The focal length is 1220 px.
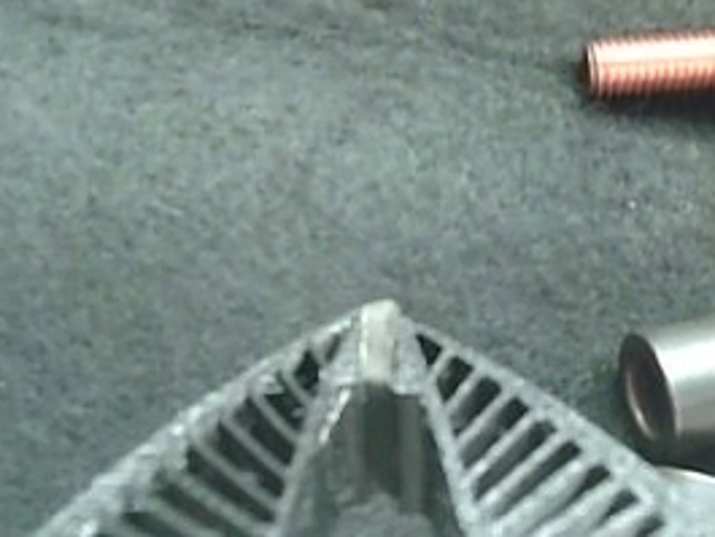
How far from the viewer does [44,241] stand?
0.166 m

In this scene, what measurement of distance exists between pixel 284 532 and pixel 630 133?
0.103 meters

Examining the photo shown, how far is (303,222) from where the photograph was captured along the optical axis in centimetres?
17.1

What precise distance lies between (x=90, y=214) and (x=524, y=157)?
6.1 centimetres

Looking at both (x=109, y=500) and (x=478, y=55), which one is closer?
(x=109, y=500)

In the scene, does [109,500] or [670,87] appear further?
[670,87]

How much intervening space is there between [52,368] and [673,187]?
91 millimetres

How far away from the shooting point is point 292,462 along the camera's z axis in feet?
0.358

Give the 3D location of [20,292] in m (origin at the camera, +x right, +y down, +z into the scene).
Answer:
(-0.043, 0.003, 0.164)

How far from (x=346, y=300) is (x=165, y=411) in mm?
27

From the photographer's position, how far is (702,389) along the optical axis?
0.159 metres

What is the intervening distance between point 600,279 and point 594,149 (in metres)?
0.020

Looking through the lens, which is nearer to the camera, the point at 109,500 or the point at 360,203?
the point at 109,500

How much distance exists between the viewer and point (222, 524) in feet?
0.323

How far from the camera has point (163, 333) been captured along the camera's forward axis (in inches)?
6.48

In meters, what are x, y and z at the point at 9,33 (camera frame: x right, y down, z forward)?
(-0.047, -0.032, 0.172)

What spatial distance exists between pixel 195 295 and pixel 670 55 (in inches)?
3.03

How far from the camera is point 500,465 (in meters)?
0.105

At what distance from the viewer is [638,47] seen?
178 millimetres

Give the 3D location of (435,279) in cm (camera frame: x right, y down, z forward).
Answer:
(1.1, 0.2, 17.1)

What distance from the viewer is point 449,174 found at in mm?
176
